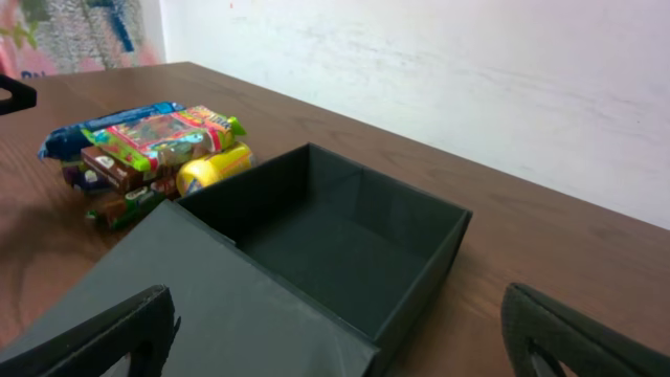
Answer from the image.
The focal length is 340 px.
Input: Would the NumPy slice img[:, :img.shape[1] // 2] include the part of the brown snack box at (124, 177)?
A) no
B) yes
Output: B) yes
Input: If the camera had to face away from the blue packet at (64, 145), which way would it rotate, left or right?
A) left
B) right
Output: B) right
